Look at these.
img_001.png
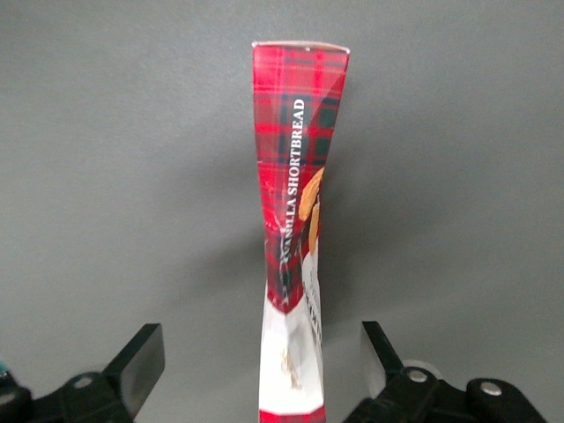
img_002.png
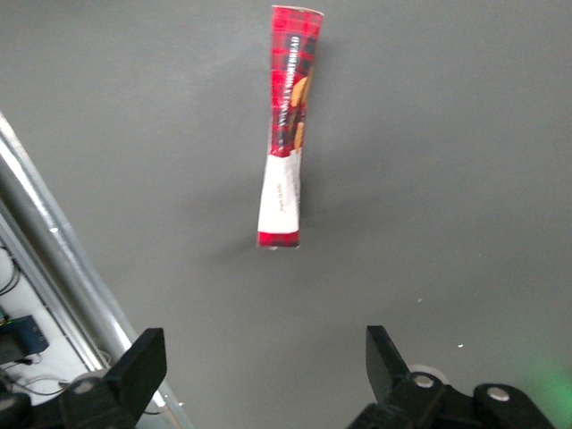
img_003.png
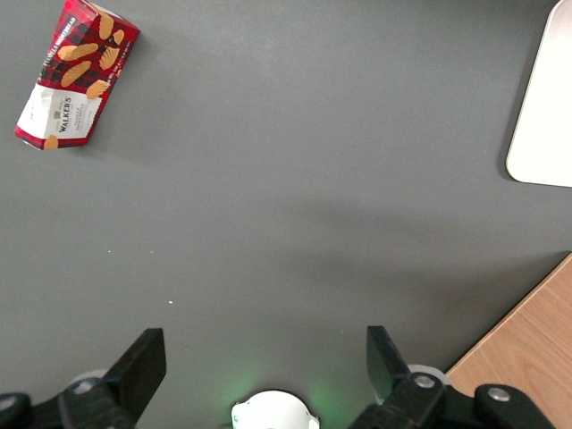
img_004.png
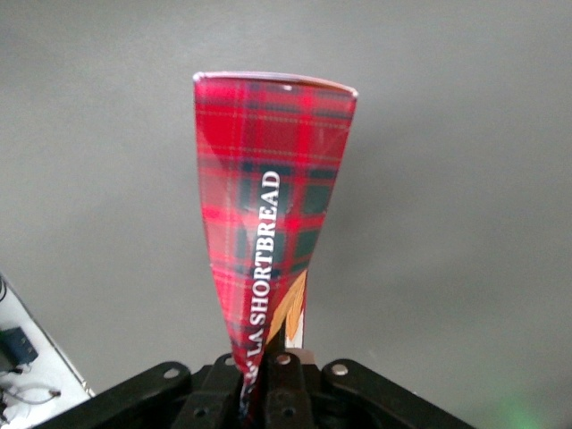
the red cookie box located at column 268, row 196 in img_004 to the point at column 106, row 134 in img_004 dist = 35.0 cm
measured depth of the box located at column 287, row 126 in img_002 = 30.1 cm
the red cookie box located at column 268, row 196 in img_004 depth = 8.7 cm
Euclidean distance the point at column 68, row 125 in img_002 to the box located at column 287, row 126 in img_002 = 26.5 cm
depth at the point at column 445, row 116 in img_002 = 41.2 cm
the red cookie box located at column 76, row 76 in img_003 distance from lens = 48.5 cm
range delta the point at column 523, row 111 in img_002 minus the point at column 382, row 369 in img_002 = 29.3 cm
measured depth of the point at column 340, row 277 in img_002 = 47.1 cm
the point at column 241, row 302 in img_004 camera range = 9.5 cm
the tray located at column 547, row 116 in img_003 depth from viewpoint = 52.3 cm
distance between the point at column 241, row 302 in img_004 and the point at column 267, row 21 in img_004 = 32.7 cm
